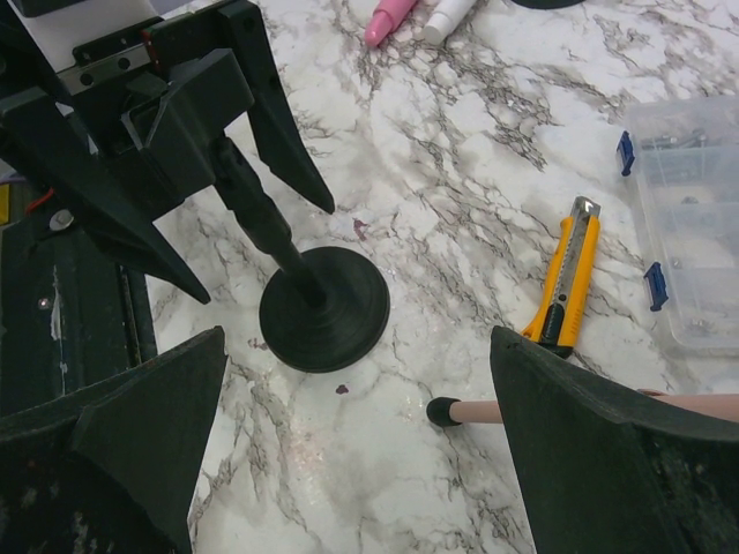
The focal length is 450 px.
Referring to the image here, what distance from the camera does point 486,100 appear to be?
1.488 feet

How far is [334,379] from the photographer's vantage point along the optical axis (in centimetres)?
35.1

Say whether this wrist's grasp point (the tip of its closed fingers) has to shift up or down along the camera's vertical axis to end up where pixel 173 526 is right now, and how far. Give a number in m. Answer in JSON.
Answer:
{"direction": "down", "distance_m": 0.042}

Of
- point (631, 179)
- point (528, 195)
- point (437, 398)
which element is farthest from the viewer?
point (528, 195)

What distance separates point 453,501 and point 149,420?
0.25m

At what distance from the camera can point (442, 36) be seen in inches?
19.50

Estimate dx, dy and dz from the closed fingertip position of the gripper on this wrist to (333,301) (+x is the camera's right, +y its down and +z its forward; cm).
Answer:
(-2.6, -0.2, 21.5)

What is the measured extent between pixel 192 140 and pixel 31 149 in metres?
0.08

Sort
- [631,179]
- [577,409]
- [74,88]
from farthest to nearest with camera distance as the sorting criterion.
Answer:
[631,179], [74,88], [577,409]

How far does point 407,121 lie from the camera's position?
0.46 meters

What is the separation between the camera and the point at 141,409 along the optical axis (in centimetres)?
9.7

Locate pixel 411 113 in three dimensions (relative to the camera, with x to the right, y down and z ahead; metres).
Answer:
(0.040, -0.172, 0.467)

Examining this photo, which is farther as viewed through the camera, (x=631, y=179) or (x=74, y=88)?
(x=631, y=179)

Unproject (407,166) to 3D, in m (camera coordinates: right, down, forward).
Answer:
(0.033, -0.109, 0.435)

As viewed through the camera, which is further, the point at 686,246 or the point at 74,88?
the point at 686,246

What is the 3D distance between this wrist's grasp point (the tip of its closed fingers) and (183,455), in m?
0.06

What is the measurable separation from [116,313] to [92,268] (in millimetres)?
69

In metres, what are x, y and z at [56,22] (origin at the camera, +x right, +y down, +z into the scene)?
(-0.147, -0.120, 0.207)

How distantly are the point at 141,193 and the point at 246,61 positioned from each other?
0.321 ft

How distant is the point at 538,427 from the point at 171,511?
91 mm

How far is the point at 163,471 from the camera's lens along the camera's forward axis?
0.347 ft

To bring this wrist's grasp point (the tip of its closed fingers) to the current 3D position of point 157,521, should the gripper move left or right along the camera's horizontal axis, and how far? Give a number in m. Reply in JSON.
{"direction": "left", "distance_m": 0.044}

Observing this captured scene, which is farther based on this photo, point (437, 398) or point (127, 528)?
point (437, 398)

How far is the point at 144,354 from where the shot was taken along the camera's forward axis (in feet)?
1.31

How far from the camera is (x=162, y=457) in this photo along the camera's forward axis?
10.6 cm

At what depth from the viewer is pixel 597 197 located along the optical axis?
1.237ft

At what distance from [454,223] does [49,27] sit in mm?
297
